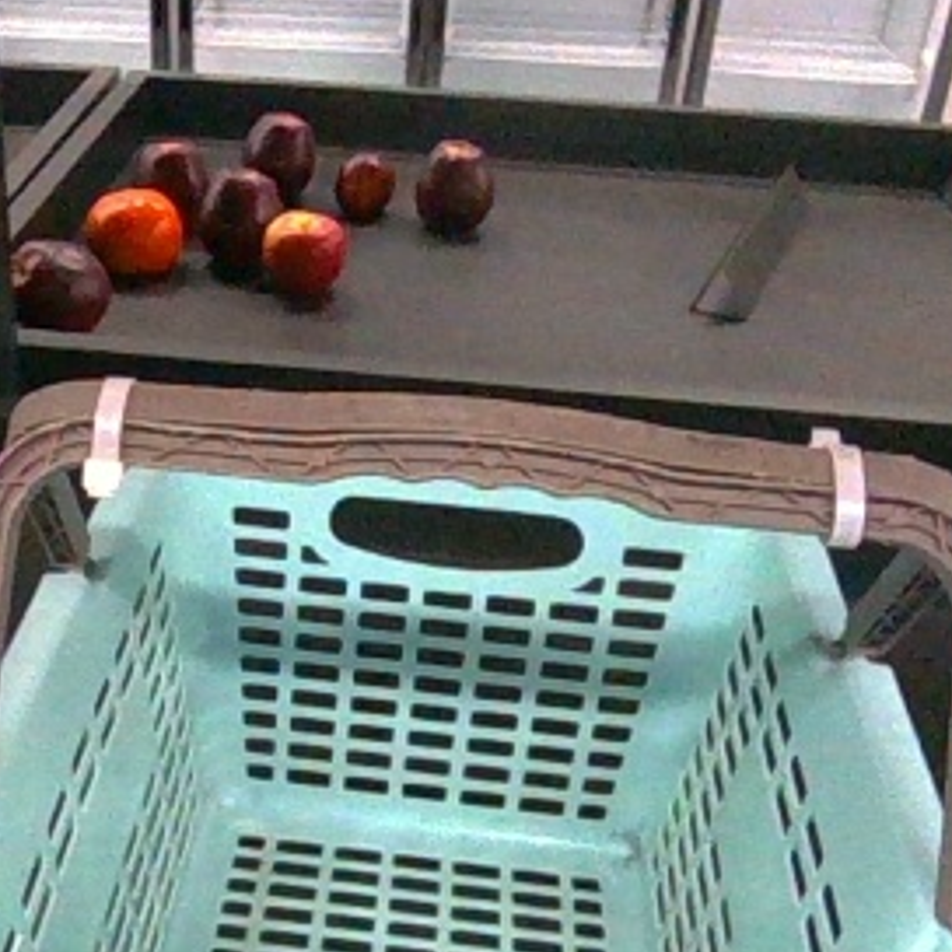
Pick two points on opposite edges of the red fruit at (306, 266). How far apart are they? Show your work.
True size ≈ 7.8 cm
Edges: (306, 211), (306, 299)
Size in the image = 299 - 211 = 88 px
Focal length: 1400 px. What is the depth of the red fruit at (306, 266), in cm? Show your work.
Distance = focal length × true size / size in the image = 1400 × 7.8 / 88 = 124.1 cm
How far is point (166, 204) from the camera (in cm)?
125.4
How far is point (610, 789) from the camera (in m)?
0.64
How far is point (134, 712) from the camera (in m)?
0.54
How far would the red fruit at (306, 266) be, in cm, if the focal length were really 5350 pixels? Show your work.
Distance = focal length × true size / size in the image = 5350 × 7.8 / 88 = 474.2 cm
